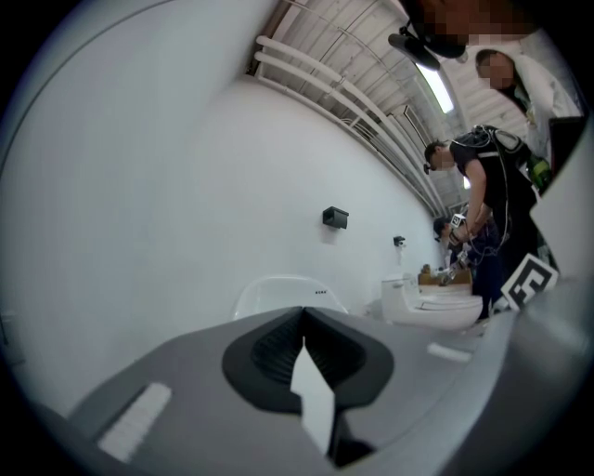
For this image, determine the depth of the spot at x=366, y=260. (Unit: millimetres) Number only. Answer: 1134
Which object, the spot at x=224, y=197 or the lid at pixel x=284, y=292, has more distance to the camera? Answer: spot at x=224, y=197
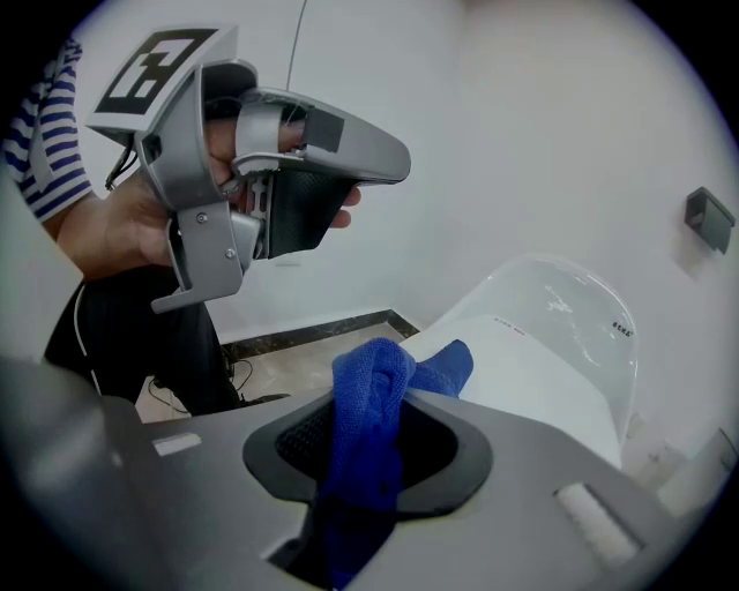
For this image, determine the depth of the cloth at pixel x=363, y=380. (Unit: millimetres) Number only. Answer: 87
Which object, the spot at x=457, y=225 or the spot at x=255, y=375, has more distance to the camera? Answer: spot at x=457, y=225
